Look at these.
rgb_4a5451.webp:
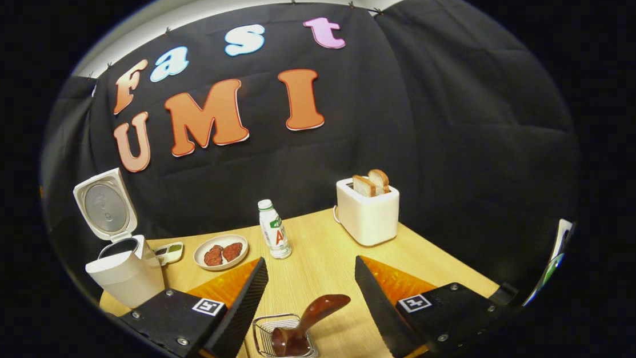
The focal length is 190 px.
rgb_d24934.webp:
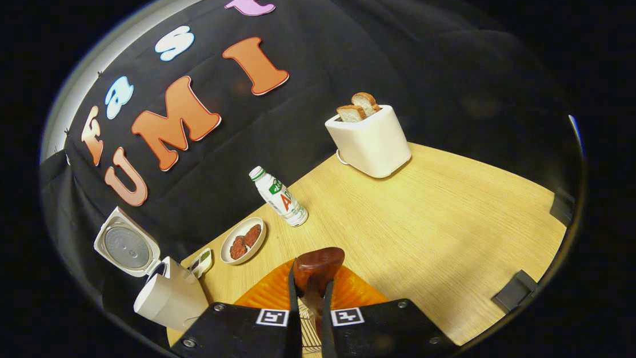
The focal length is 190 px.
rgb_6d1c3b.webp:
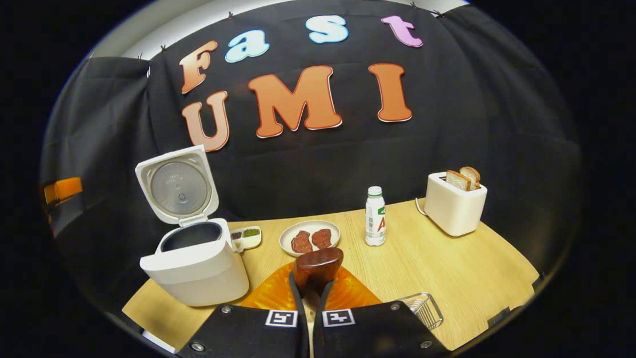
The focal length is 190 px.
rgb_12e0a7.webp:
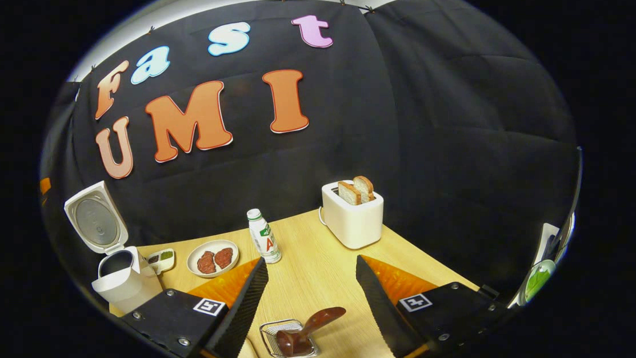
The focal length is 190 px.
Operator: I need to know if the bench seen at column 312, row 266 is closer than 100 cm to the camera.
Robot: yes
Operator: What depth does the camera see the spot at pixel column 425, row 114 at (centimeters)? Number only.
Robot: 74.6
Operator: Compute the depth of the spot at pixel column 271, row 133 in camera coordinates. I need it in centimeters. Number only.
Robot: 74.3
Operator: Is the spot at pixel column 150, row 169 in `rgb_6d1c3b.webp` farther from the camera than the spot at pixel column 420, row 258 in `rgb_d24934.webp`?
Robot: yes
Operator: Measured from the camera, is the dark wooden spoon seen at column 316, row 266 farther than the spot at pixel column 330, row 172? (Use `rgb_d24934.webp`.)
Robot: no
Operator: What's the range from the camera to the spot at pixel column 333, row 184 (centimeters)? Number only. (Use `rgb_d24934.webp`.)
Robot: 53.9
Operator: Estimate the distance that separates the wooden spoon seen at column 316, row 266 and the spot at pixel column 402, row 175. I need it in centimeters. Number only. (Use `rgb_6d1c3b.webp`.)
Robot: 82.9
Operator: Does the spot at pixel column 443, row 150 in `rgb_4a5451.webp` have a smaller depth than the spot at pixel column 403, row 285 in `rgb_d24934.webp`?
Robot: no
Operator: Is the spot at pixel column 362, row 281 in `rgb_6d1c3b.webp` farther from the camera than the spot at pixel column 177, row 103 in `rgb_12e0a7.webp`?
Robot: no
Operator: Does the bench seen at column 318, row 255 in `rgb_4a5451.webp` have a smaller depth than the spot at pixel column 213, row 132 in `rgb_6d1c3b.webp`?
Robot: yes
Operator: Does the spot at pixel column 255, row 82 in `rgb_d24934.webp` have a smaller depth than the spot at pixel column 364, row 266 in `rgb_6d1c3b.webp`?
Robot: no
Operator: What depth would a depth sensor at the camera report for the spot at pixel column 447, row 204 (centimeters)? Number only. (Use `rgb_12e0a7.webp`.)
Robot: 73.9
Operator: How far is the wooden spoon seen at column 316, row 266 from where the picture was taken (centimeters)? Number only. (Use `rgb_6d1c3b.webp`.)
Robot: 9.7
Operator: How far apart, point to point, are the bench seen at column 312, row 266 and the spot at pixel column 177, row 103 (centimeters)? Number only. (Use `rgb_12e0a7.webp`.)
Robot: 85.2
